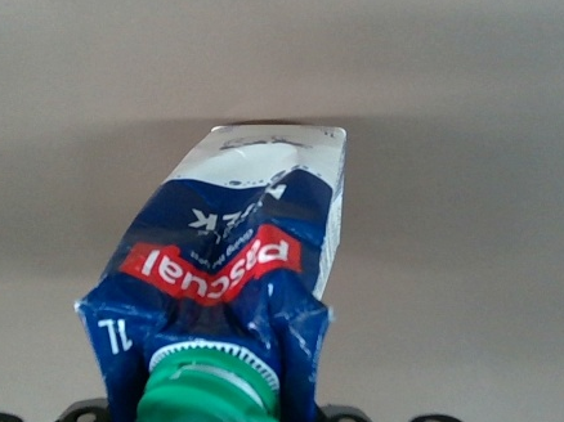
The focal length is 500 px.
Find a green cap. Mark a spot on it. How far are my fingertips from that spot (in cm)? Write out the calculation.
Where the fingertips would meet: pixel (220, 381), depth ≈ 16.4 cm
Green cap: pixel (207, 409), depth ≈ 10.1 cm
Forward = object depth - fingertip depth = 10.1 - 16.4 = -6.3 cm
Right of the fingertips ≈ 0.2 cm
Down from the fingertips ≈ -1.7 cm
Distance = √(forward² + right² + down²) = √((-6.3)² + 0.2² + (-1.7)²) = 6.5 cm
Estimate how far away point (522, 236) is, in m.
0.338
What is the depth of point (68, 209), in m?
0.321
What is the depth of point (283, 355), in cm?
10.8
